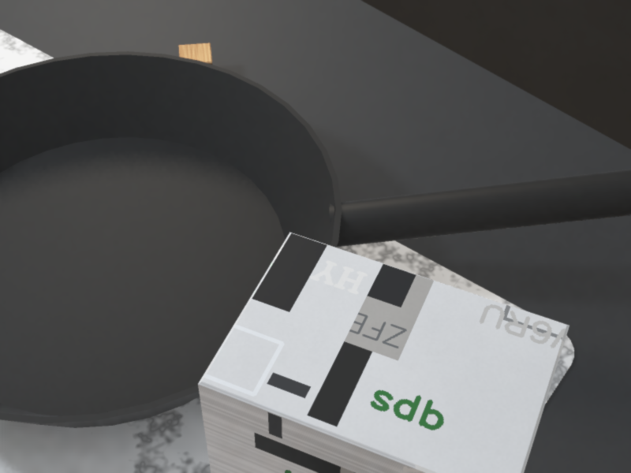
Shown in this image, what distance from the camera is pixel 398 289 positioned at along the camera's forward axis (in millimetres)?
279

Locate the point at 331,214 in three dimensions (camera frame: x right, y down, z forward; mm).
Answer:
(8, -11, 455)

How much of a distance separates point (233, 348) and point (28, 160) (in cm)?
31.2

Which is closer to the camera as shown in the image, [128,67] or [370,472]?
[370,472]

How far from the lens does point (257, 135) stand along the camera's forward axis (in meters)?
0.519

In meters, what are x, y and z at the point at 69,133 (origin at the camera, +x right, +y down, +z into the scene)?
(-0.142, -0.059, 0.541)

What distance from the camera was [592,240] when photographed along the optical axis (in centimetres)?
50.6

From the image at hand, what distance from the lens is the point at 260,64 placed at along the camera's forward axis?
1.974 feet

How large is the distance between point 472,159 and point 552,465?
0.641ft

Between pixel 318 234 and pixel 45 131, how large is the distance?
7.14 inches

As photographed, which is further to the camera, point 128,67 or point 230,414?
point 128,67

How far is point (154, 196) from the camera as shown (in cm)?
51.6

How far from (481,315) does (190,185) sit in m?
0.280

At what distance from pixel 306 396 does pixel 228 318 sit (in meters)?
0.211

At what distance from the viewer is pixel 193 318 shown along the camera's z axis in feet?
1.514

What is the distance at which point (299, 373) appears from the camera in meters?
0.259

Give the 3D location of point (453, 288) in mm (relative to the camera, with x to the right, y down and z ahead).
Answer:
(41, 16, 279)

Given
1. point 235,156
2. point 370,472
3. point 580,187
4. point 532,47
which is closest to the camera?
point 370,472

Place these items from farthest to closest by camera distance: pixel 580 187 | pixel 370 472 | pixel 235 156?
1. pixel 235 156
2. pixel 580 187
3. pixel 370 472

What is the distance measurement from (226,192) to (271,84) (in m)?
0.102

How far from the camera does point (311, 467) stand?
264 mm

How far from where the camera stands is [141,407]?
14.99 inches

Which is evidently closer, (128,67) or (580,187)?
(580,187)
